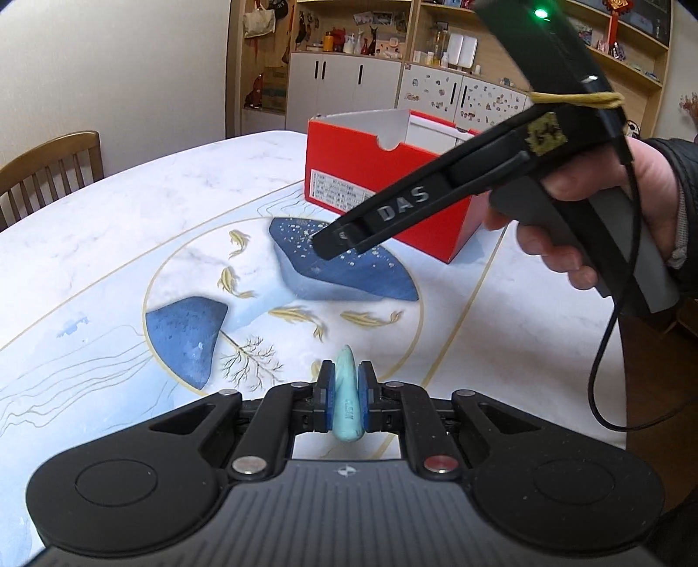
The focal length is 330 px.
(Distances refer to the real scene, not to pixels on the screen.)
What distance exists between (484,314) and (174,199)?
409 millimetres

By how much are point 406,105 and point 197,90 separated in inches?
54.88

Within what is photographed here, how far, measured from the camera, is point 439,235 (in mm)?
330

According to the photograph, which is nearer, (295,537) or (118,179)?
(295,537)

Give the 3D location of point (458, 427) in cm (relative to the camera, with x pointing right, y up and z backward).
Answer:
(3.2, -3.9, -8.4)

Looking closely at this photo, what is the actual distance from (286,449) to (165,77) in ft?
4.42

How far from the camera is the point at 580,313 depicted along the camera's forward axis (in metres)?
0.31

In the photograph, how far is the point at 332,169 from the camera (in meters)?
0.37

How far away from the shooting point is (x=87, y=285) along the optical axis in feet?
0.81

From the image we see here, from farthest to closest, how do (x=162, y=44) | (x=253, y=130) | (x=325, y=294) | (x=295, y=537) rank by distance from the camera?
(x=253, y=130), (x=162, y=44), (x=325, y=294), (x=295, y=537)

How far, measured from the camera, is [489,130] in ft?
0.35

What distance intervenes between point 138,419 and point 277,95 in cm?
293.3

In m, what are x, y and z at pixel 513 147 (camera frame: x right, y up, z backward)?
(0.066, 0.056, -0.108)

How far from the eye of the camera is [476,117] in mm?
1696

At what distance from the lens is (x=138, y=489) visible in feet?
0.15

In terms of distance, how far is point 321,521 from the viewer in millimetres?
45

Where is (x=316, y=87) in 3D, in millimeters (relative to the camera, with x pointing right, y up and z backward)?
(-231, 1590, -2189)

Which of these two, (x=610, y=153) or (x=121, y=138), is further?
(x=121, y=138)

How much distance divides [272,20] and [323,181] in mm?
3062

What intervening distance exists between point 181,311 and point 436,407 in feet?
0.73

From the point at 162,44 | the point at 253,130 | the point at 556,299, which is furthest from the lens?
the point at 253,130

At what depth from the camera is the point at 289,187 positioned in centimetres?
44.8

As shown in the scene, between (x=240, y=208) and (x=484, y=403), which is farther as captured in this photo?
(x=240, y=208)
